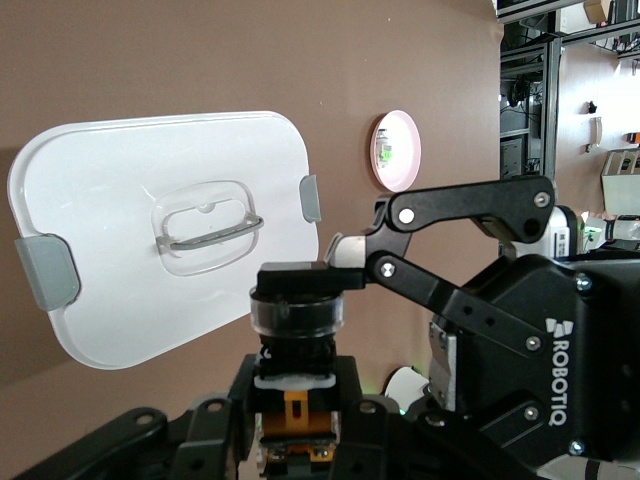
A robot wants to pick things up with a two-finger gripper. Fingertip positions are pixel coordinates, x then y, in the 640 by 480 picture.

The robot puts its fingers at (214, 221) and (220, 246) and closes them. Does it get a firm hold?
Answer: Yes

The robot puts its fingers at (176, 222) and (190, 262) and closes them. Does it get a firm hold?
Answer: Yes

